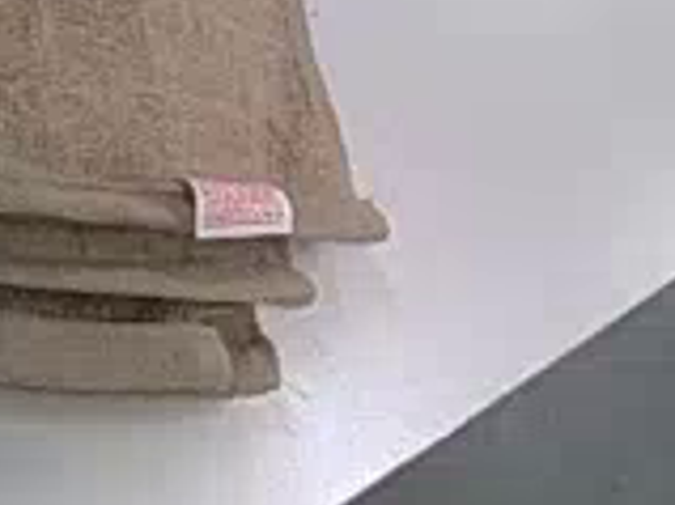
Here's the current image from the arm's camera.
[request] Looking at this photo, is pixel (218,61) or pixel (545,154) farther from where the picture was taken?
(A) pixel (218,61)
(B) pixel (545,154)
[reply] (B)
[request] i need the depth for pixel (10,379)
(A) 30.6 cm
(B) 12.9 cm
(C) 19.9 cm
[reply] (C)
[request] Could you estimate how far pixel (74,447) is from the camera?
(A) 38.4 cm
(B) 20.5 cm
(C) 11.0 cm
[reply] (B)
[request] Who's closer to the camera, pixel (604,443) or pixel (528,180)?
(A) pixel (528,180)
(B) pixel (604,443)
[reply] (A)
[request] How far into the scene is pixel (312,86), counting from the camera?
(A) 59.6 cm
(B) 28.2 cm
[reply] (B)
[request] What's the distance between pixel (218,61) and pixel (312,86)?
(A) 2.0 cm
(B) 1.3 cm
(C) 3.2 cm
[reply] (C)
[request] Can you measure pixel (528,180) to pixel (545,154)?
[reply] 1.9 cm
